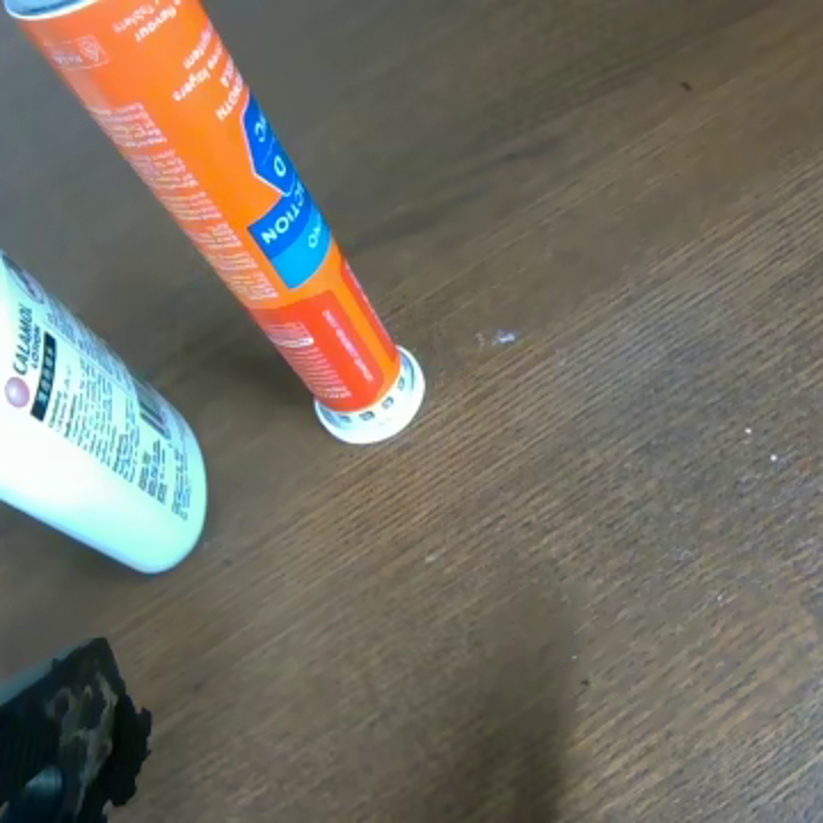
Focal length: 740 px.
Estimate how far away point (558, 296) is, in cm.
23.8
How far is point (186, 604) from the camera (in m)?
0.212
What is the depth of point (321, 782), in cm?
18.0
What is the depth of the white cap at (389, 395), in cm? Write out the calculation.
True span ≈ 3.2 cm
Edge pixels: (333, 432), (421, 375)
Span in pixels = √((421 - 333)² + (432 - 375)²) = 105 px
Depth = focal length × true span / span in pixels = 740 × 3.2 / 105 = 22.6 cm
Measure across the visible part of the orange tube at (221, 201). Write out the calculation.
True span ≈ 2.6 cm
Edge pixels: (184, 230), (284, 153)
Span in pixels = √((284 - 184)² + (230 - 153)²) = 126 px
